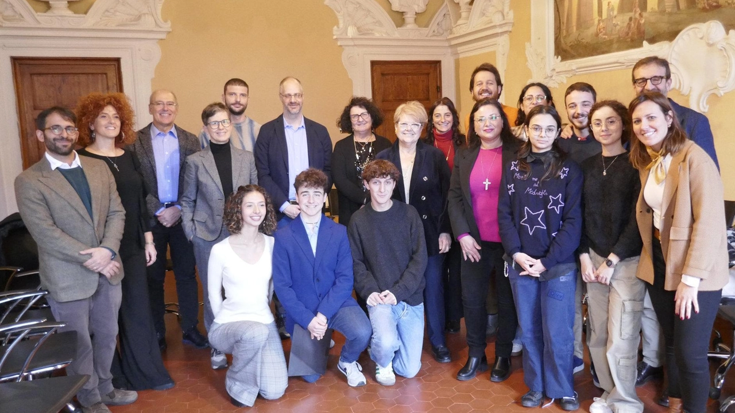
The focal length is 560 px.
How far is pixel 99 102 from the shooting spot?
2996mm

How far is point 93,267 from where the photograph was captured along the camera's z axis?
274 centimetres

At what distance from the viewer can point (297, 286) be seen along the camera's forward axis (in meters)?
3.24

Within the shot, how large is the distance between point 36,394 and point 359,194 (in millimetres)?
2074

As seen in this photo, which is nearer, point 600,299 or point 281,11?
point 600,299

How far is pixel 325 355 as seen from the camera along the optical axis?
3338 mm

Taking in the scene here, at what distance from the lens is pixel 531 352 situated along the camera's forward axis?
291 cm

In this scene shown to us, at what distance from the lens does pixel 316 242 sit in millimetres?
3252

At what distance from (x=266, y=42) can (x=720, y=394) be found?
18.6ft

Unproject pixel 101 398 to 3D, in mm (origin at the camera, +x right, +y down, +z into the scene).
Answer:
(-1425, 1032, 3021)

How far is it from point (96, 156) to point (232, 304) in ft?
3.55

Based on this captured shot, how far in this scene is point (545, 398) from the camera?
294 centimetres

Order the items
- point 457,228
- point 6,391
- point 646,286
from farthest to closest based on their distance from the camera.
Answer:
1. point 457,228
2. point 646,286
3. point 6,391

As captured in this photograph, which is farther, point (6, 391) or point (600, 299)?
point (600, 299)

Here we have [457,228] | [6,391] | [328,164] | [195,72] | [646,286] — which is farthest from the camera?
[195,72]

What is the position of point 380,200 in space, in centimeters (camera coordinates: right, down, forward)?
(7, -3, 320)

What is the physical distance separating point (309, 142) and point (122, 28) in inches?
137

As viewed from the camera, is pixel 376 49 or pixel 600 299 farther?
pixel 376 49

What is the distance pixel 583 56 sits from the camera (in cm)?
531

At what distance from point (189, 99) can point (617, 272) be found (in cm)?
522

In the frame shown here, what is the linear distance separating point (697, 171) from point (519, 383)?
4.93 ft

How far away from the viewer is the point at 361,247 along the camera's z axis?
3.35 metres

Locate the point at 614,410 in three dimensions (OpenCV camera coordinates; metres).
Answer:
(1.21, 0.99, 2.75)
